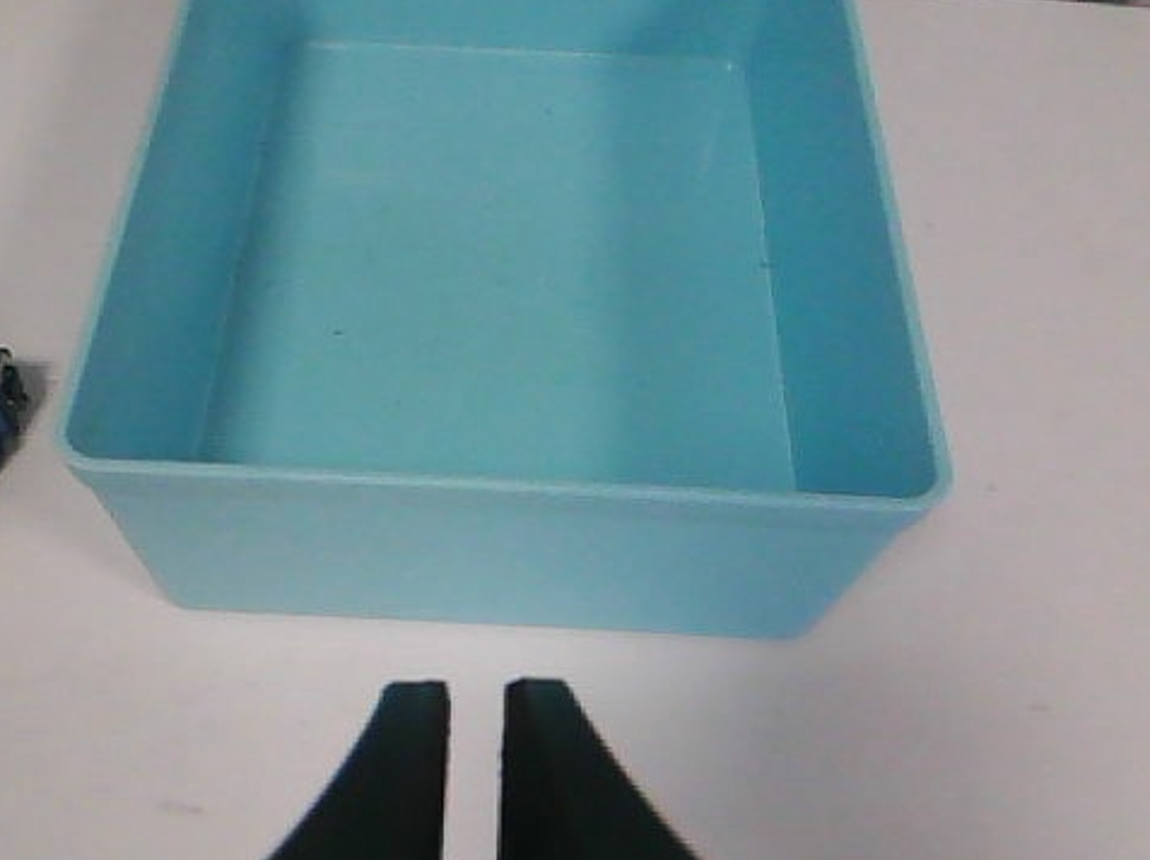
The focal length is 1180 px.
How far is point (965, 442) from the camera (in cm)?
45.0
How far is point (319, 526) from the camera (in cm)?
33.7
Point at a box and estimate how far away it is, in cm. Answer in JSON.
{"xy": [507, 316], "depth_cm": 47.2}
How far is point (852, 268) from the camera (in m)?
0.396
